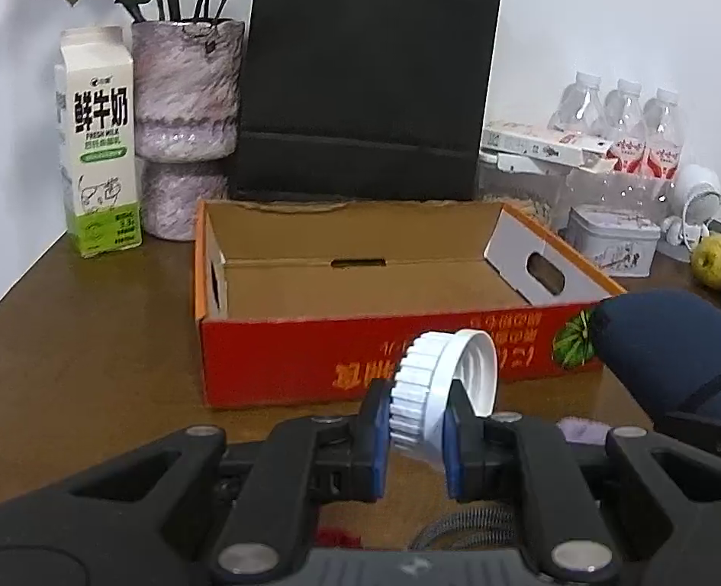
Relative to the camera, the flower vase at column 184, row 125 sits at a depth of 54 cm.
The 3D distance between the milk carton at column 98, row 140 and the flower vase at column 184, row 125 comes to 9 cm.
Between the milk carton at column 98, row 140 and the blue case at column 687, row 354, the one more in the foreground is the blue case.
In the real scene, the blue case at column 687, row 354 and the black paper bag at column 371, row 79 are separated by 45 cm, point to point.
